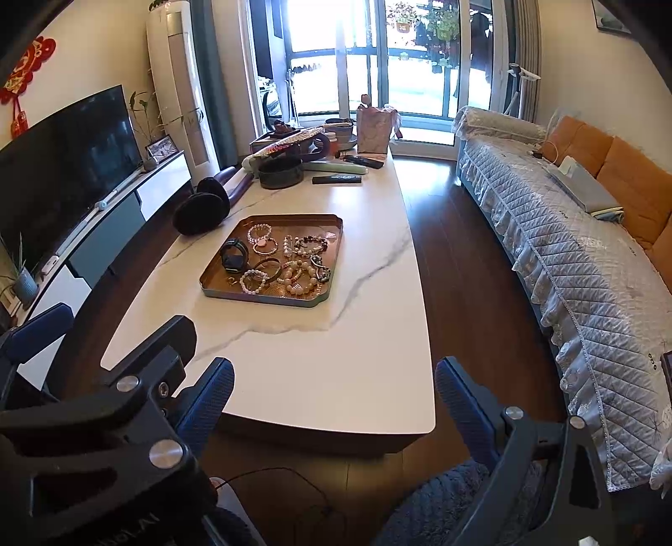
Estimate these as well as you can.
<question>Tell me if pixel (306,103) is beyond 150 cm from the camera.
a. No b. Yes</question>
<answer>b</answer>
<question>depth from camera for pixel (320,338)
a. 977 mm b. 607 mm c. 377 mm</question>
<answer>c</answer>
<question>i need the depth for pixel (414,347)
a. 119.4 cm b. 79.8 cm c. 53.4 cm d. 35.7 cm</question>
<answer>d</answer>
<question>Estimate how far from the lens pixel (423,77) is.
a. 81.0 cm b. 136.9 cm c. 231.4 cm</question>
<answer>c</answer>
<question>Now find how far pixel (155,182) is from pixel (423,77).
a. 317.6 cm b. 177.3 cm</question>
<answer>a</answer>
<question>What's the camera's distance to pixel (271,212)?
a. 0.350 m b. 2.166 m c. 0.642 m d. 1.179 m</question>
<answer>c</answer>
